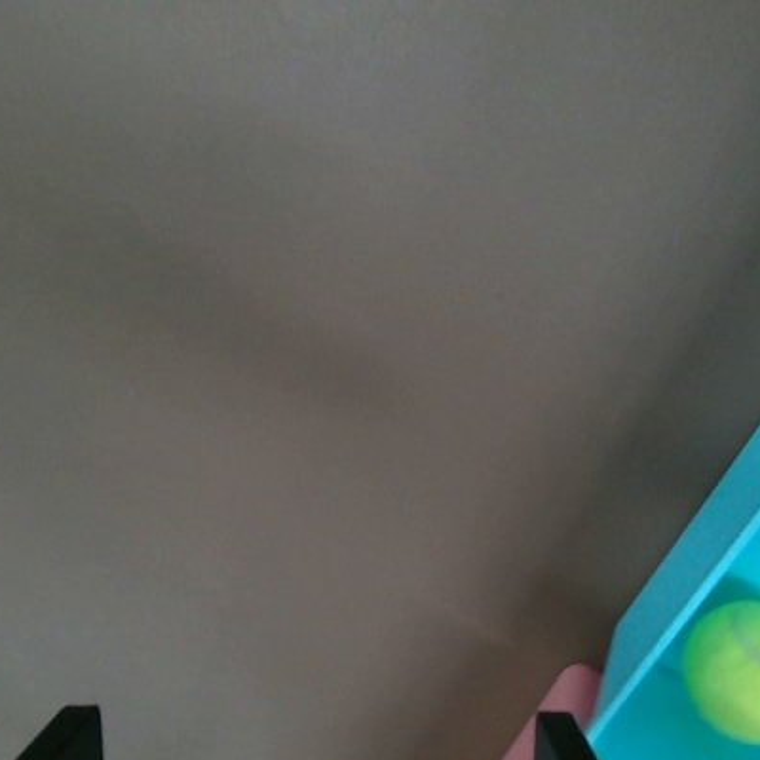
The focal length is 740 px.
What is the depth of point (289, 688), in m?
0.498
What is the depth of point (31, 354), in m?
0.466
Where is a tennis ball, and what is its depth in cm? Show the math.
Location: (755, 660)
Edge pixels: (759, 601), (759, 743)
Span in pixels = 743 - 601 = 142 px
Real span ~ 6.7 cm
Depth = focal length * real span / span in pixels = 740 * 6.7 / 142 = 34.9 cm
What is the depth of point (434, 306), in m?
0.382
